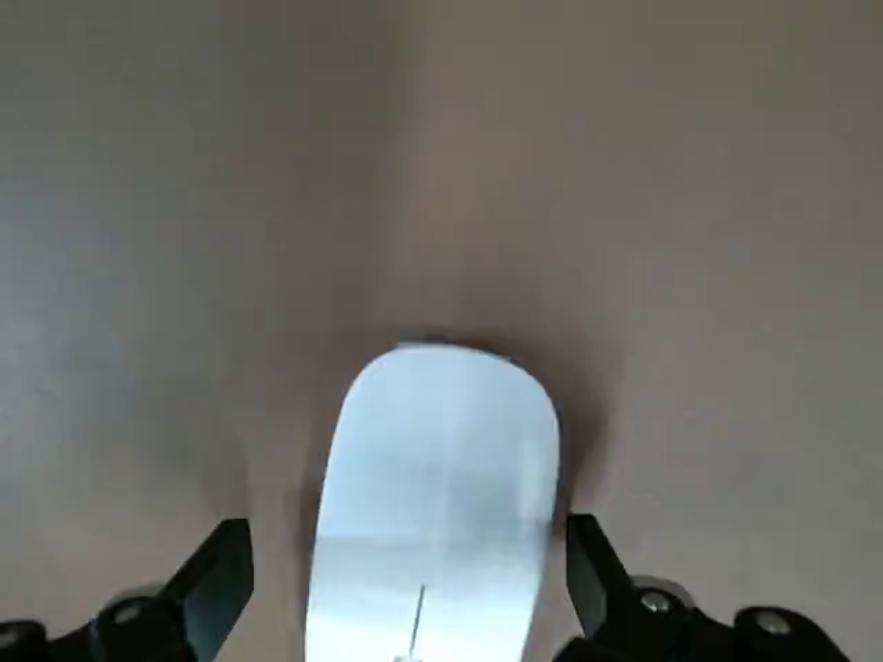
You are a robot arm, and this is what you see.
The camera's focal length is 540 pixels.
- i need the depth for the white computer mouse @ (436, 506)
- 13.2 cm
